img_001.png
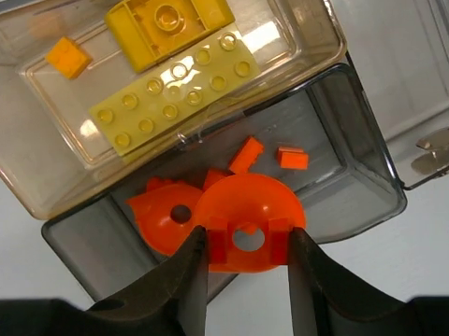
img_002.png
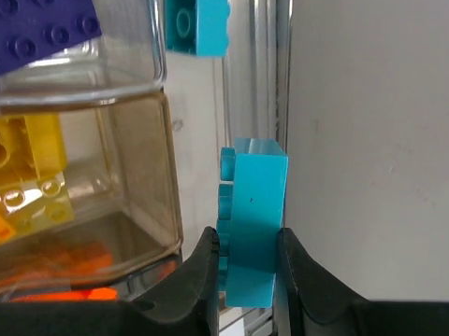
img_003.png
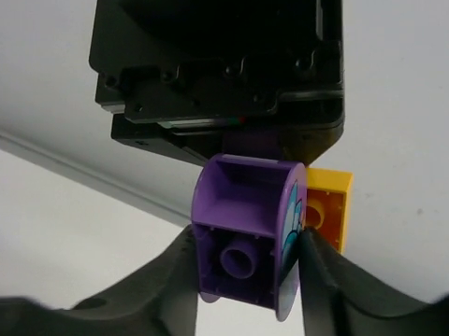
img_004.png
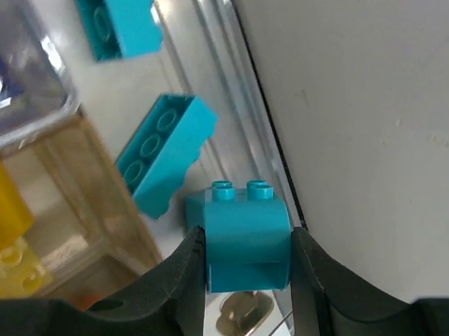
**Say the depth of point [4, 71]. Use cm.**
Approximately 15.3cm.

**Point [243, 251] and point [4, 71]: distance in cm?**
About 11.8cm apart.

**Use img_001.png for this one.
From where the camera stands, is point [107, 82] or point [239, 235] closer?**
Point [239, 235], by the look of it.

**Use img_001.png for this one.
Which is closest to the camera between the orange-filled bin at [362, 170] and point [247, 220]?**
Going with point [247, 220].

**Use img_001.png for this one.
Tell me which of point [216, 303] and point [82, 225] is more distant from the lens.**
Point [216, 303].

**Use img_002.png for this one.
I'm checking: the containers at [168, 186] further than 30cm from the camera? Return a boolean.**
False

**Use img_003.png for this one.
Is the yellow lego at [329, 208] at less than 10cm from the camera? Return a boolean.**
False

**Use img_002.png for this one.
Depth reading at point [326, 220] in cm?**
Close to 34.9cm.

